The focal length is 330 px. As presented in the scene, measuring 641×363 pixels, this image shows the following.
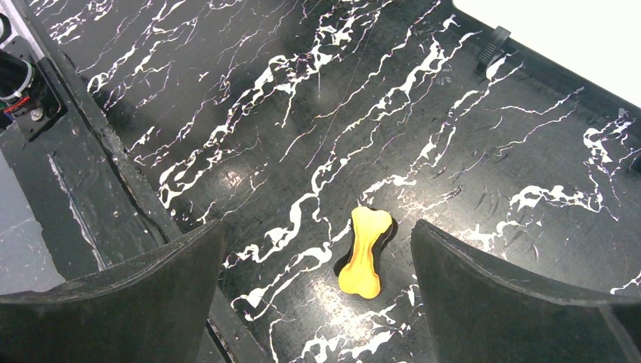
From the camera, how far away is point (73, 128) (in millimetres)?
440

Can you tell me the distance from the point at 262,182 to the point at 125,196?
0.181 m

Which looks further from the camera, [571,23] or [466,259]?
[571,23]

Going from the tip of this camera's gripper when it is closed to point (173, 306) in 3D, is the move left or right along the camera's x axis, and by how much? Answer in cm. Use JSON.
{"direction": "left", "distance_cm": 3.6}

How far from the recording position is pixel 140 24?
45.6 cm

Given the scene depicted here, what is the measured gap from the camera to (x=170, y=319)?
0.312 ft

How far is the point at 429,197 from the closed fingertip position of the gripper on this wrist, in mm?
178

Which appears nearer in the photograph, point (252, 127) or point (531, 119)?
point (531, 119)

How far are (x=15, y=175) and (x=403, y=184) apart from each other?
0.516 m

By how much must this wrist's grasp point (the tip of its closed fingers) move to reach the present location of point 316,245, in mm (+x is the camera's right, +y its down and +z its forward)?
(3, 39, 161)

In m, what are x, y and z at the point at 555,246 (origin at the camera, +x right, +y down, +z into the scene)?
(0.186, 0.049, 0.258)

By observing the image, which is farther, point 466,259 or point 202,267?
point 202,267

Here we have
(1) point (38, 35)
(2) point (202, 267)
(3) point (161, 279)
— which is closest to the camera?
(3) point (161, 279)

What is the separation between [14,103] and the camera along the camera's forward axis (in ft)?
1.532

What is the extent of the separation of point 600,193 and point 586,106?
0.077m

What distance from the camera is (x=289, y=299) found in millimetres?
304

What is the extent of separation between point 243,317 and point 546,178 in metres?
0.297

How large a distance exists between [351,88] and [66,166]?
382 mm

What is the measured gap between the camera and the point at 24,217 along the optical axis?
16.52 inches

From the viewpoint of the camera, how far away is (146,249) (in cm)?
36.3

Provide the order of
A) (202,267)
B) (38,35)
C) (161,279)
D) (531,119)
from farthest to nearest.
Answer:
(38,35) > (531,119) > (202,267) > (161,279)

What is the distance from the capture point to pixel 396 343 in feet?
0.889

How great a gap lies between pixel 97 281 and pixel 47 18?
2.144 ft

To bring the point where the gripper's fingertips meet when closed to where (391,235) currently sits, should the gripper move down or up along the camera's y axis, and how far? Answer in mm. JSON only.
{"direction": "down", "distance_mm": 28}

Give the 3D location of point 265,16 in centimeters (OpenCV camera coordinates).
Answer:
(-6.8, -20.6, 39.8)

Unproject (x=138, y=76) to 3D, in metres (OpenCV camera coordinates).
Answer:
(-0.242, -0.144, 0.431)

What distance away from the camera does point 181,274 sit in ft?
0.335
